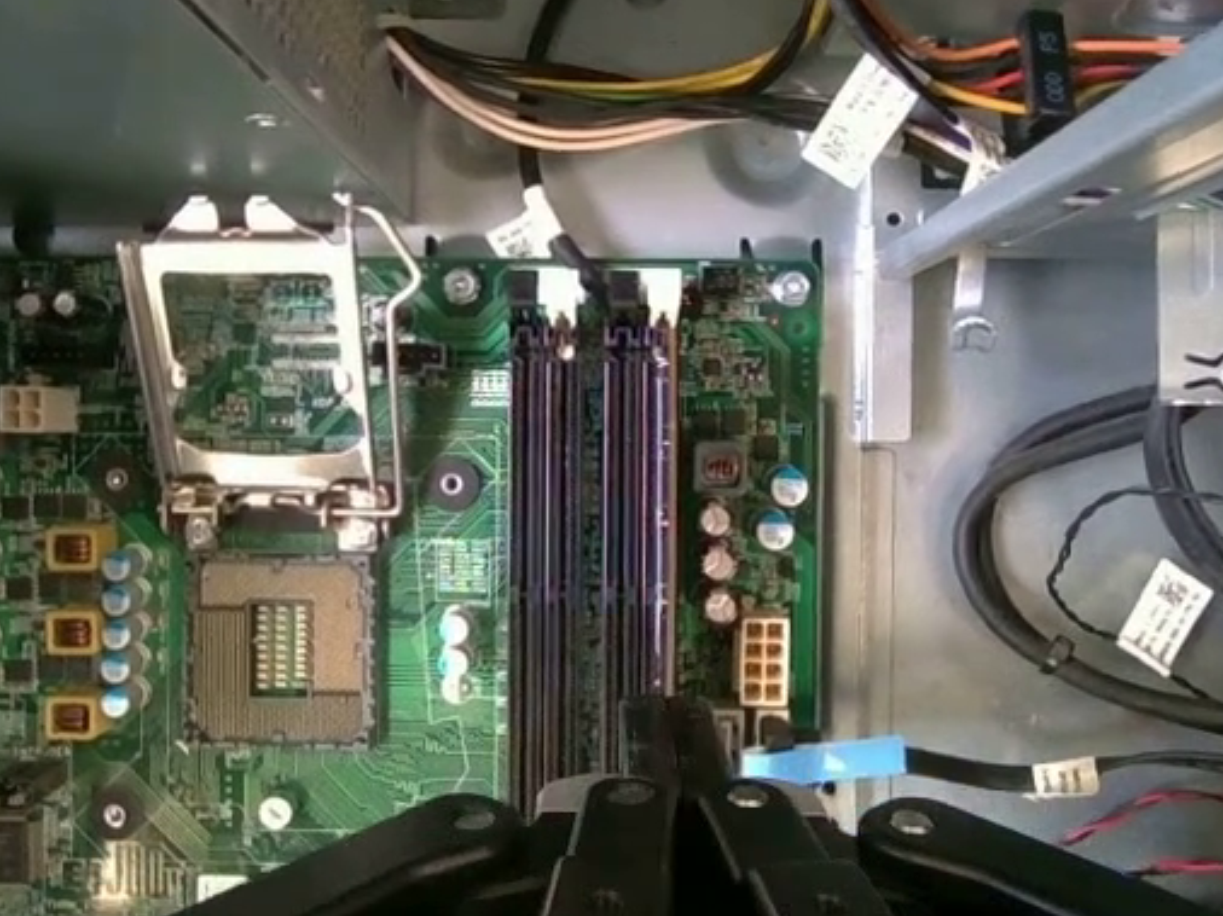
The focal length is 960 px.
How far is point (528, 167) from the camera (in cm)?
21.2
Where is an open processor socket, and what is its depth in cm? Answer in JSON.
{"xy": [274, 651], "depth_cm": 21.1}
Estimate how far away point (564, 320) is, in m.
0.196
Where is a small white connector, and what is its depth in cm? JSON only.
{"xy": [767, 661], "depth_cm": 20.0}
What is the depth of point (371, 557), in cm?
20.9
